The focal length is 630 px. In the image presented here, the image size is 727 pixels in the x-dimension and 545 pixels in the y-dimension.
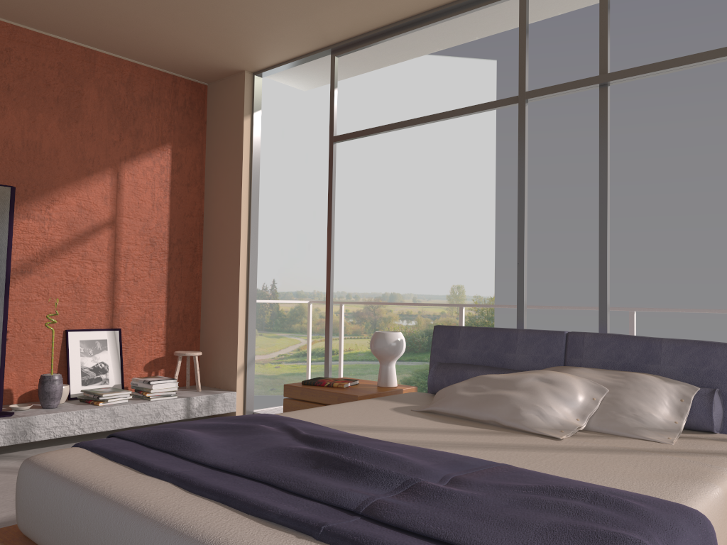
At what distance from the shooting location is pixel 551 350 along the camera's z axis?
3299 millimetres

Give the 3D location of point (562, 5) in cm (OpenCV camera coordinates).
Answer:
(137, -185, 435)

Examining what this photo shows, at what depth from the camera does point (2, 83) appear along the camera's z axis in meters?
4.71

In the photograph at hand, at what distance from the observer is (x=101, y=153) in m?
5.28

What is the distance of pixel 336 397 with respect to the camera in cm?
364

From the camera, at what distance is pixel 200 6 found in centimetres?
446

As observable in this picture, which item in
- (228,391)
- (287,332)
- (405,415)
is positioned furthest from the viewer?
(287,332)

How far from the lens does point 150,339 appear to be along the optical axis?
559 cm

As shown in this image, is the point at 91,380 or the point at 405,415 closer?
the point at 405,415

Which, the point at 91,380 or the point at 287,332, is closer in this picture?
the point at 91,380

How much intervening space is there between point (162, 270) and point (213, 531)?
4.53 m

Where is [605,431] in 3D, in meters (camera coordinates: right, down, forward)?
(1.00, 0.65, 2.59)

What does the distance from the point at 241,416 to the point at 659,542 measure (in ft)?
5.78

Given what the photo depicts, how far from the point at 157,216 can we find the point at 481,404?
388cm

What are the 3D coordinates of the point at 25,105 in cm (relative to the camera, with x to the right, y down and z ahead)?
(-259, -128, 483)

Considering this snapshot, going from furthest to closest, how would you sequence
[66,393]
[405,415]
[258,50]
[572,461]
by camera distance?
[258,50] > [66,393] > [405,415] > [572,461]

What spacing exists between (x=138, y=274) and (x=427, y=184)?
18755 mm

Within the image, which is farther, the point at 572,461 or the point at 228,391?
the point at 228,391

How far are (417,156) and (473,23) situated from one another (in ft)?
62.3

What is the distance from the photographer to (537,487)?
5.53 ft

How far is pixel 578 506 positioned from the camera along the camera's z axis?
5.04 ft

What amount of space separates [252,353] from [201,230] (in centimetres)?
130

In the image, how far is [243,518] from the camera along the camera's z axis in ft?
5.01
